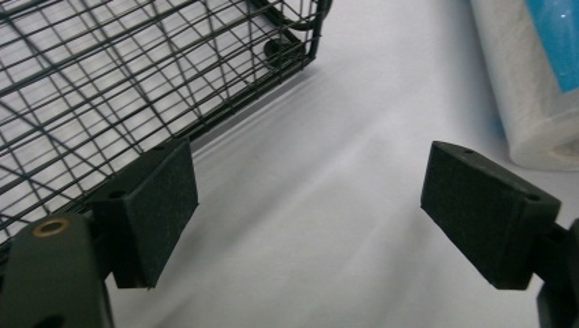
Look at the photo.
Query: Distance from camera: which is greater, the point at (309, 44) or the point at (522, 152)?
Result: Looks like the point at (309, 44).
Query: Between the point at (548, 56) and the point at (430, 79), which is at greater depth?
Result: The point at (430, 79).
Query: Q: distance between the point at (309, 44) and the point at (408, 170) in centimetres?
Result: ~7.5 cm
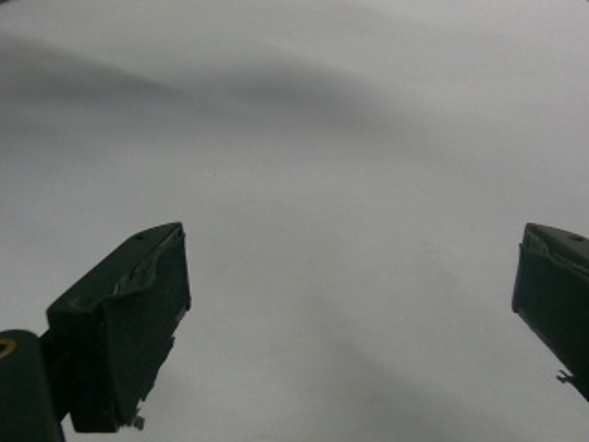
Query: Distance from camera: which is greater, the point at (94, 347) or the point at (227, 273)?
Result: Looks like the point at (227, 273).
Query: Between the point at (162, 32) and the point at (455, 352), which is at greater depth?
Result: The point at (162, 32).
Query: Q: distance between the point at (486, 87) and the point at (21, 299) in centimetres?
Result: ~26.4 cm
